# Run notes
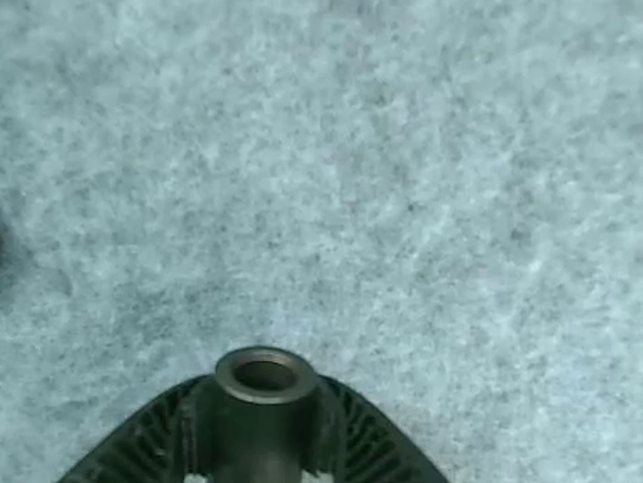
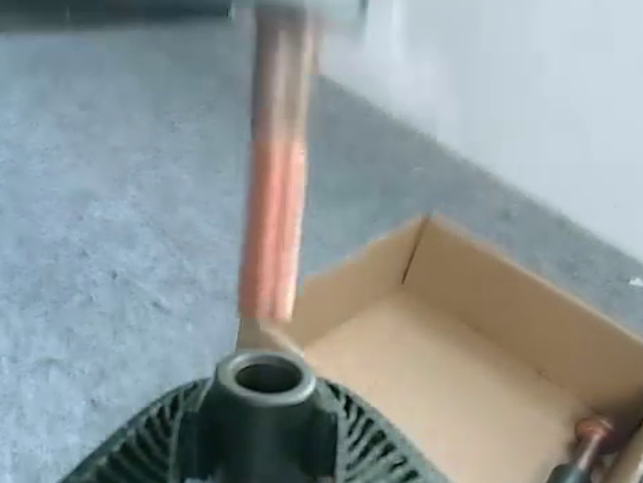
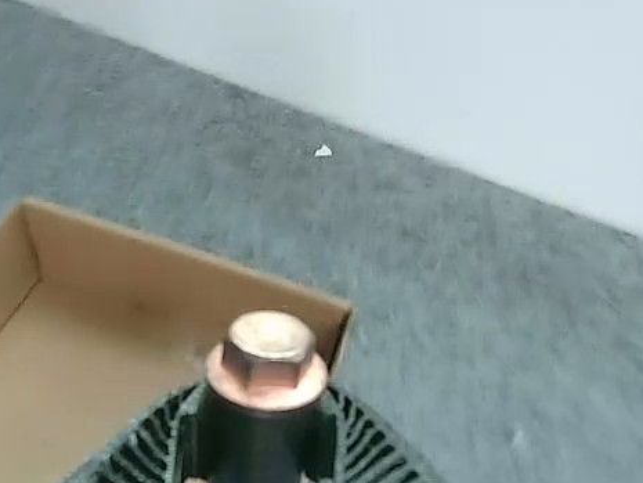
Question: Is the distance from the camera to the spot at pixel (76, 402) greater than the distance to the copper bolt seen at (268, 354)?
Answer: Yes

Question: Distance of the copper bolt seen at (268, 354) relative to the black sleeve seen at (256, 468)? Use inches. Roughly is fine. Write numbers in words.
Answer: One inch

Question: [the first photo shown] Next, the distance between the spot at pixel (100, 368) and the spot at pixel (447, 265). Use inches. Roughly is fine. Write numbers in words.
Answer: Three inches

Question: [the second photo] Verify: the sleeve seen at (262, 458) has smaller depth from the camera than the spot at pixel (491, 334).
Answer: Yes

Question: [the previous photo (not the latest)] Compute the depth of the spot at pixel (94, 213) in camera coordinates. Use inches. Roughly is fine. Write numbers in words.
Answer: Sixteen inches

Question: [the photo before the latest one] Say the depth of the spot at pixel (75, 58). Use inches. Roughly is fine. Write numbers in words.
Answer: Twenty-four inches

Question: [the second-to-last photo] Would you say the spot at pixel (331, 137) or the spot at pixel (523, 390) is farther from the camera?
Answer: The spot at pixel (331, 137)

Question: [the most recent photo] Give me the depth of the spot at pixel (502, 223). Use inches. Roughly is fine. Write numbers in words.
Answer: Fifteen inches

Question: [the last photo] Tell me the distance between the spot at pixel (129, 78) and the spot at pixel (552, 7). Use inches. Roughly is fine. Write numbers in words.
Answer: Ten inches

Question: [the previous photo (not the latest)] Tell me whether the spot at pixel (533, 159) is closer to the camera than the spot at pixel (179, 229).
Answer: No

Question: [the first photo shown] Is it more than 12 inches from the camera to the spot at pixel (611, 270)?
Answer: No

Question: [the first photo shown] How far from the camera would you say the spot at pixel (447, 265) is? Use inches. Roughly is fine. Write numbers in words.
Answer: Five inches

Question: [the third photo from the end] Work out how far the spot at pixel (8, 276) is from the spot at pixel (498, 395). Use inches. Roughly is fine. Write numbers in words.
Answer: Four inches

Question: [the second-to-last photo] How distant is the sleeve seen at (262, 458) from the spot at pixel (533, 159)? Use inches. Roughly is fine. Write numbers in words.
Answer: Eighteen inches

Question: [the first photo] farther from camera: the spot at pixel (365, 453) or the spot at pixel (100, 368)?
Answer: The spot at pixel (100, 368)

